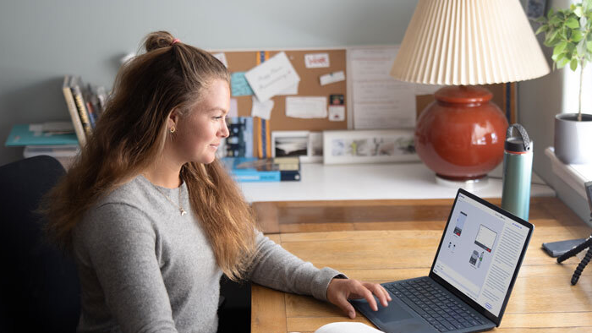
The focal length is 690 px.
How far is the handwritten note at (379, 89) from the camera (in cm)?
245.9
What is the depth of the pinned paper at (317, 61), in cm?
242.4
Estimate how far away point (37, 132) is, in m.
2.38
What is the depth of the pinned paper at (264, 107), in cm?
244.5
